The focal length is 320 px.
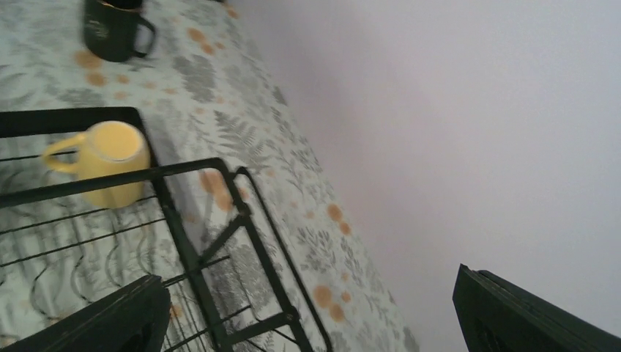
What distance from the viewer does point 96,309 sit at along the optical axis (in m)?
0.070

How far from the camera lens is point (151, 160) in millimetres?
436

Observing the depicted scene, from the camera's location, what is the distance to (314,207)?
2.142 ft

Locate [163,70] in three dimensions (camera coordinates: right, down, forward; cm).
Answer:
(-28.5, -20.9, 60.1)

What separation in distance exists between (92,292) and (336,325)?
1.232 feet

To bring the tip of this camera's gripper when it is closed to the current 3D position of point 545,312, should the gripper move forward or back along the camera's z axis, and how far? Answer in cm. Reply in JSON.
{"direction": "back", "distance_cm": 2.9}

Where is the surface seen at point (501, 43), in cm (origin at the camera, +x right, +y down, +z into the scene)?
(26.0, -18.5, 42.7)

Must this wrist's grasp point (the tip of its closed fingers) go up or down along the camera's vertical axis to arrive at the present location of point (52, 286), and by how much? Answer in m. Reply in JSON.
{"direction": "down", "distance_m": 0.092}

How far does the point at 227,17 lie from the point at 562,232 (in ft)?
2.672

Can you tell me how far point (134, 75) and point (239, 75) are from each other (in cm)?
22.1

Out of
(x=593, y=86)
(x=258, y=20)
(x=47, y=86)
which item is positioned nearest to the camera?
(x=593, y=86)

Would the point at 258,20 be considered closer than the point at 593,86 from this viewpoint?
No

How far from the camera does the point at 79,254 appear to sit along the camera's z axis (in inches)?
15.49

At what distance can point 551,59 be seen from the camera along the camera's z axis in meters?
0.394

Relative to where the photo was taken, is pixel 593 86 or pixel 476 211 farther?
pixel 476 211

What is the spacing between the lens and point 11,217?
373mm

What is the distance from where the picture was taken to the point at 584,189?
1.303 feet

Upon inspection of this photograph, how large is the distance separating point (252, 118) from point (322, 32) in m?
0.227

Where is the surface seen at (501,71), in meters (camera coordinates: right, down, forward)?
(0.263, -0.149, 0.434)

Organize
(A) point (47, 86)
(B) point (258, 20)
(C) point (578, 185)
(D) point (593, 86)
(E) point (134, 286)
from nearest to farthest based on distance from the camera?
(E) point (134, 286), (D) point (593, 86), (C) point (578, 185), (A) point (47, 86), (B) point (258, 20)

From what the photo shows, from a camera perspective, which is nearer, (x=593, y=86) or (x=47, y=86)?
(x=593, y=86)

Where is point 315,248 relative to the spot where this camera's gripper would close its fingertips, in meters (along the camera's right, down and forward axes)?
(0.005, 0.100, 0.509)

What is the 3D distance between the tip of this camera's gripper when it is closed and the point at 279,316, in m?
0.197

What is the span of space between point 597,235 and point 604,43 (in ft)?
0.759

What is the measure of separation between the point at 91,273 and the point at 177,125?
27.5 centimetres

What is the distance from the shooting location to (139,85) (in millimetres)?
555

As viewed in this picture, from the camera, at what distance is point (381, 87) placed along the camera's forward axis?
0.570 meters
